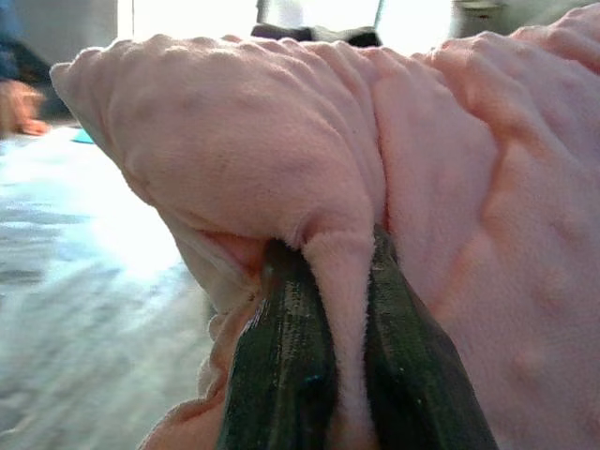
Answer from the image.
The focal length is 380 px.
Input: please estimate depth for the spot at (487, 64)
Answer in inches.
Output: Estimated at 5.5 inches.
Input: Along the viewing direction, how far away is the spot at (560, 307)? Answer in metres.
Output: Approximately 0.089 metres.
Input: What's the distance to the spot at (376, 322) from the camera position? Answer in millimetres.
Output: The depth is 61 millimetres.
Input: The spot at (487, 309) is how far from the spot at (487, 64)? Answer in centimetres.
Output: Just about 10.0 centimetres.
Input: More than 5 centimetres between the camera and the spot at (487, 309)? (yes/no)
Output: yes
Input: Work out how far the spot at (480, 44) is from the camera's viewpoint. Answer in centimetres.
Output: Maybe 15.0 centimetres.
